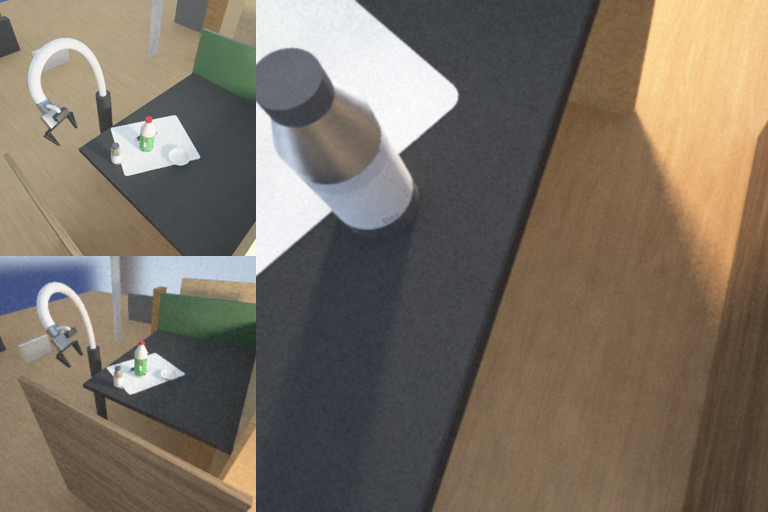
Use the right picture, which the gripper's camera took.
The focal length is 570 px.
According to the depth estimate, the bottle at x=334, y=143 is 25.8 centimeters from the camera.
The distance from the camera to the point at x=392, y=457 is 30.5 centimeters.
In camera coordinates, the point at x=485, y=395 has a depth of 103.0 centimeters.
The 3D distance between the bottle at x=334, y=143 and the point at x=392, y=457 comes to 16.3 centimeters.
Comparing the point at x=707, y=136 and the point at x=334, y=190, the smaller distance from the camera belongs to the point at x=334, y=190.
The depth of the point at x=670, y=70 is 121.4 centimeters.
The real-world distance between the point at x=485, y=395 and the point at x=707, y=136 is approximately 68.5 centimeters.
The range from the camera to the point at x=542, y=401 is 101.6 centimeters.
